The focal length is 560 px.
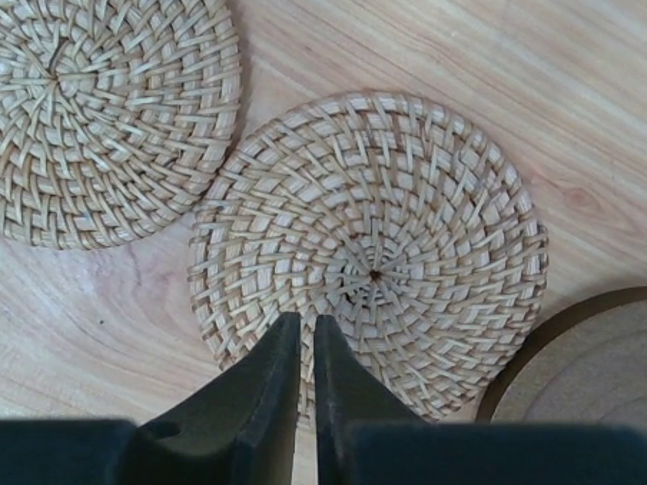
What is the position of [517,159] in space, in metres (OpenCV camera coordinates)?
(0.057, -0.025, 0.164)

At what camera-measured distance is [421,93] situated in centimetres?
15.9

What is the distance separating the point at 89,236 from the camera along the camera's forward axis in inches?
6.37

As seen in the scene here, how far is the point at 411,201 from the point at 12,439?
0.14 meters

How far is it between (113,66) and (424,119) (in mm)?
88

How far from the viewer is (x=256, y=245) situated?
6.49 inches

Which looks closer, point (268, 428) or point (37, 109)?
point (268, 428)

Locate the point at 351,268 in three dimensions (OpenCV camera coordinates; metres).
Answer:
(0.008, 0.008, 0.166)

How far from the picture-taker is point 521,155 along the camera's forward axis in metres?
0.16

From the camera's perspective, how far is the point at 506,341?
0.565 ft

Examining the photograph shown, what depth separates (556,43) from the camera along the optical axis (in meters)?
0.16

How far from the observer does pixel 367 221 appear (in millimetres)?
163

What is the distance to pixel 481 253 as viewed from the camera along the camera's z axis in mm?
165

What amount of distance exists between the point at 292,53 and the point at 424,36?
0.04 meters

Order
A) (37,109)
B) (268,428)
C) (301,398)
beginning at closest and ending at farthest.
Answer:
(268,428)
(37,109)
(301,398)

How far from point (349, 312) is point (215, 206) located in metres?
0.05

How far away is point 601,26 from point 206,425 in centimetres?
15.1

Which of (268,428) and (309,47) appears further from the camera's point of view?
(309,47)

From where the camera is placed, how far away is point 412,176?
16.1 centimetres

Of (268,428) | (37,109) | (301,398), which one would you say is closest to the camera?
(268,428)

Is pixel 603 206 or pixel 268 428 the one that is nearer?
pixel 268 428

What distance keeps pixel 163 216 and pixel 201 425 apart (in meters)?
0.10

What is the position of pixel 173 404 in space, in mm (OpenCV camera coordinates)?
(-48, 52, 179)
